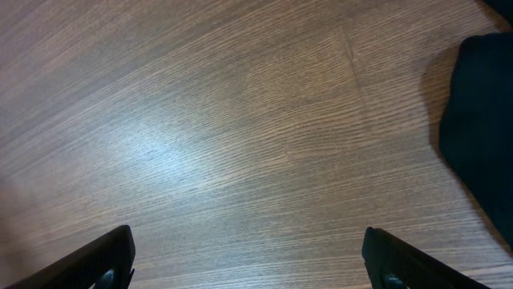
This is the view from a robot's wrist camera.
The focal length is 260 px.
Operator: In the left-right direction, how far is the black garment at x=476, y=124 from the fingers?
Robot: 16.2 cm to the right
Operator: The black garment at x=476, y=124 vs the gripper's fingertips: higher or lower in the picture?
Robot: higher
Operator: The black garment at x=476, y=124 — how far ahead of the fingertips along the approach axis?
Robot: 10.7 cm
